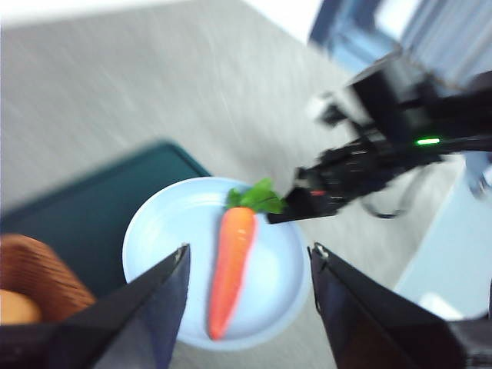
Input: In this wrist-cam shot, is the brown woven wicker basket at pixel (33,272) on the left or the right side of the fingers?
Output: left
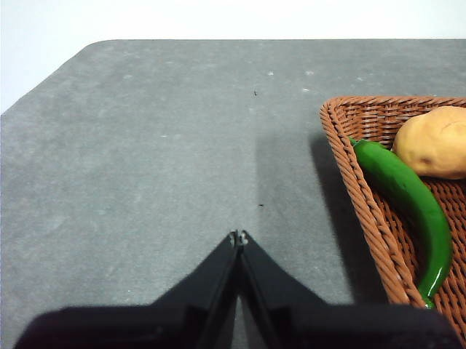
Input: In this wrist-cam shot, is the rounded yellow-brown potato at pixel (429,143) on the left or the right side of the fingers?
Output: right
